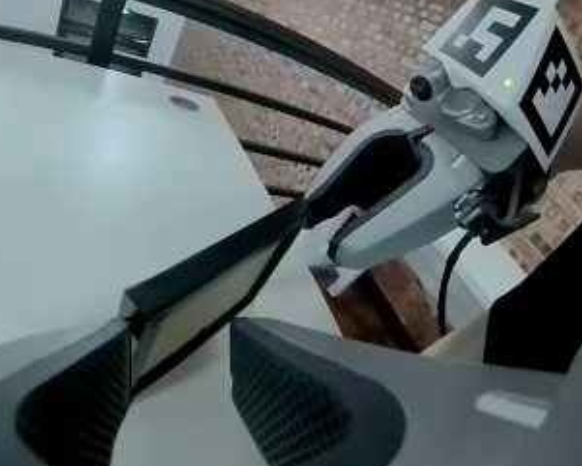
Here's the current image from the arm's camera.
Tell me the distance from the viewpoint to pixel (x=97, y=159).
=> 27.4 cm
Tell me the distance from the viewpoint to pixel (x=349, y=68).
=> 92.2 cm
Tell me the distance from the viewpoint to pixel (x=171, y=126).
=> 41.9 cm
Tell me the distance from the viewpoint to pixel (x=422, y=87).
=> 18.7 cm
